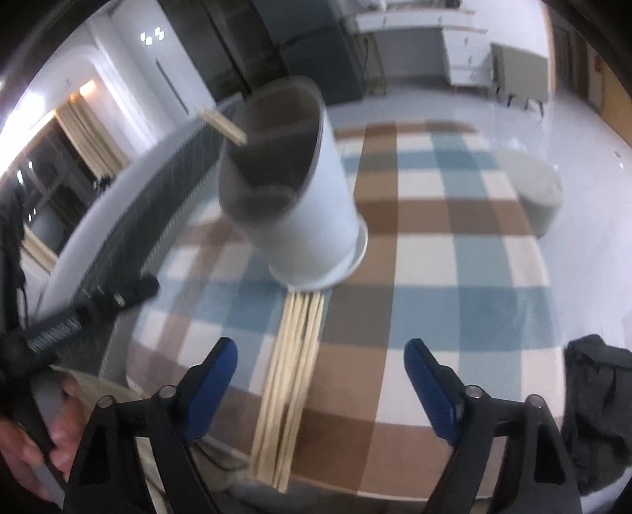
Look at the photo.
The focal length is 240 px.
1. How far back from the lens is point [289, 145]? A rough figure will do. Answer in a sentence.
From the lens, point [289, 145] is about 7 in away.
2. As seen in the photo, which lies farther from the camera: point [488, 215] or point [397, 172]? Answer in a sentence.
Comparing point [397, 172] and point [488, 215], the more distant object is point [397, 172].
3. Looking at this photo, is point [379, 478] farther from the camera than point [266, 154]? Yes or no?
no
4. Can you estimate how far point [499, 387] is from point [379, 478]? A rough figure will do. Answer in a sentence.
A string stretched from point [379, 478] to point [499, 387] would measure 5 in.
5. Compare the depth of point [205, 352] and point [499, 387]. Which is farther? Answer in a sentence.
From the camera's viewpoint, the farther of point [205, 352] and point [499, 387] is point [205, 352].
